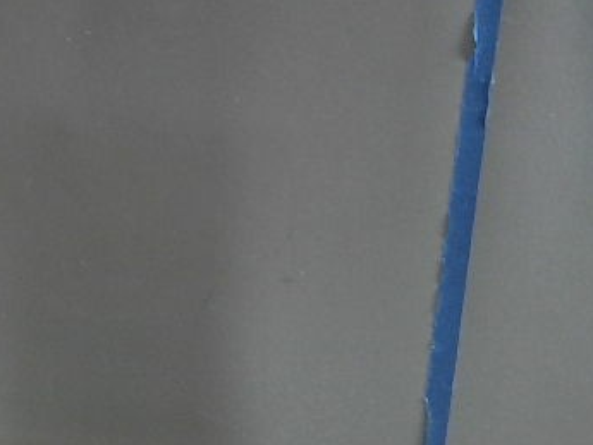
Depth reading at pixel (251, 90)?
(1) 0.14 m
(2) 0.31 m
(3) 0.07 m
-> (2)
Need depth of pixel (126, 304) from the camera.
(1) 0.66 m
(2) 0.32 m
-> (2)
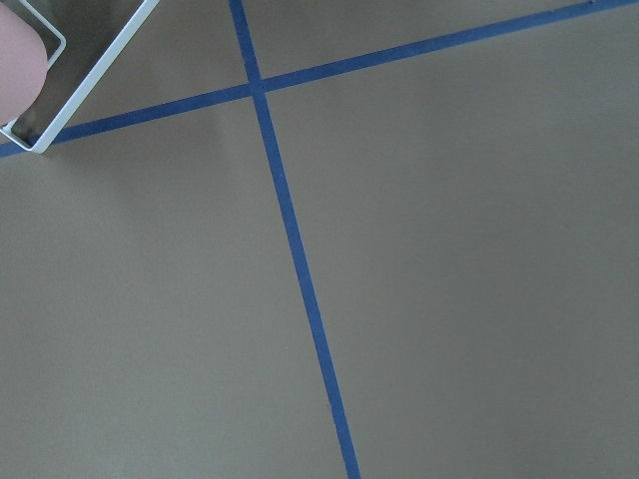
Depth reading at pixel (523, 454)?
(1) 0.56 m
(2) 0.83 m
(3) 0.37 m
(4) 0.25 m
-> (3)
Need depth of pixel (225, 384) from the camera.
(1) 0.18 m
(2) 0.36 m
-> (2)
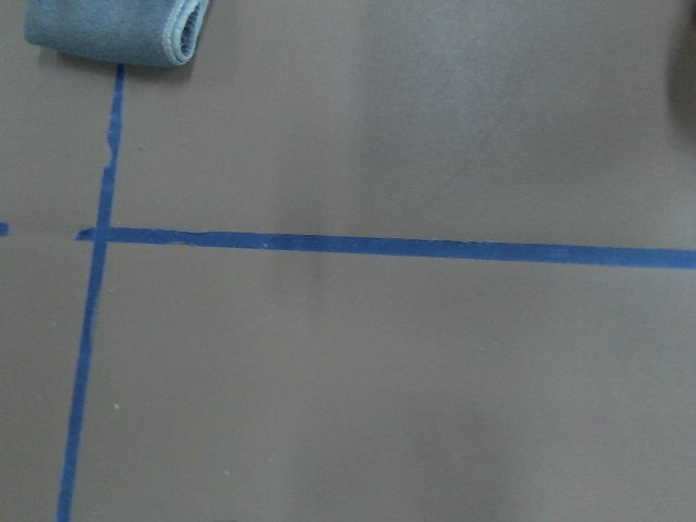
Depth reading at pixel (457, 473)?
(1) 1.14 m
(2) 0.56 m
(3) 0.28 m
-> (3)
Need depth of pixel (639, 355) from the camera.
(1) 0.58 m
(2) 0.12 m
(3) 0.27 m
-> (3)
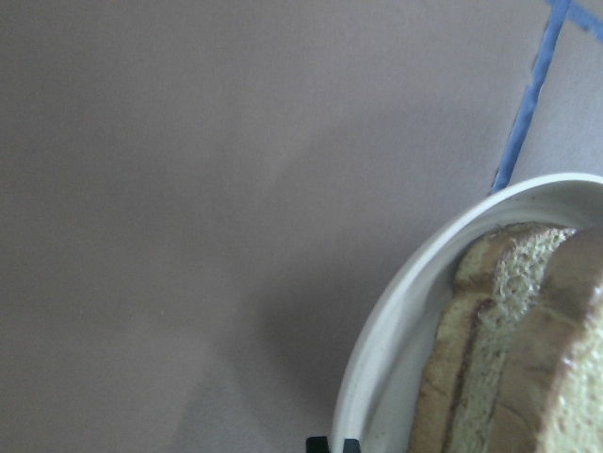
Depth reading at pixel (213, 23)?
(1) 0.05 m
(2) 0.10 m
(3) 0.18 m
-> (3)
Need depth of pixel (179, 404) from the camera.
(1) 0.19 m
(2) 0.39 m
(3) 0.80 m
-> (1)
